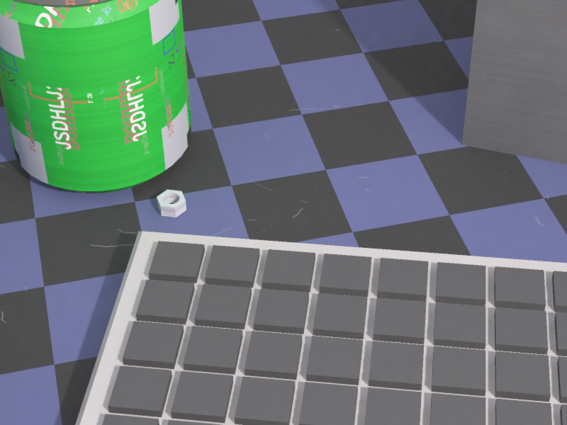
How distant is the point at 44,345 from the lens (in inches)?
15.54

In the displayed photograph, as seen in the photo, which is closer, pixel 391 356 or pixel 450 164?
pixel 391 356

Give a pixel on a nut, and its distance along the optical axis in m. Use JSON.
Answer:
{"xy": [169, 199], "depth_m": 0.447}

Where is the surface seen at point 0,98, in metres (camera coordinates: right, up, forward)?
(-0.119, 0.048, 0.501)

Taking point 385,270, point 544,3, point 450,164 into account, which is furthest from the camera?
point 450,164

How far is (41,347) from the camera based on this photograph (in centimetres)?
39.4

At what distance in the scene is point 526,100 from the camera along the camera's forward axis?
0.449 m

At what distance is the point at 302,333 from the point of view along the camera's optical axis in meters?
0.377

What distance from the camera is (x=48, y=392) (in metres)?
0.379

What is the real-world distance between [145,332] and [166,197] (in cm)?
8.3

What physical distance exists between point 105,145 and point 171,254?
2.19 inches

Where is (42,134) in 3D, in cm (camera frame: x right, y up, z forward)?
(-8.7, 2.8, 43.2)

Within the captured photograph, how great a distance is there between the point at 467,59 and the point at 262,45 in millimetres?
90

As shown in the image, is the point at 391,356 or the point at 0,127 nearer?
the point at 391,356

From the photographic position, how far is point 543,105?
44.8 centimetres

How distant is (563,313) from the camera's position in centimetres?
37.9

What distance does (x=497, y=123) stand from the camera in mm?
461

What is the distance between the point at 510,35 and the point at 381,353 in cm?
13.8
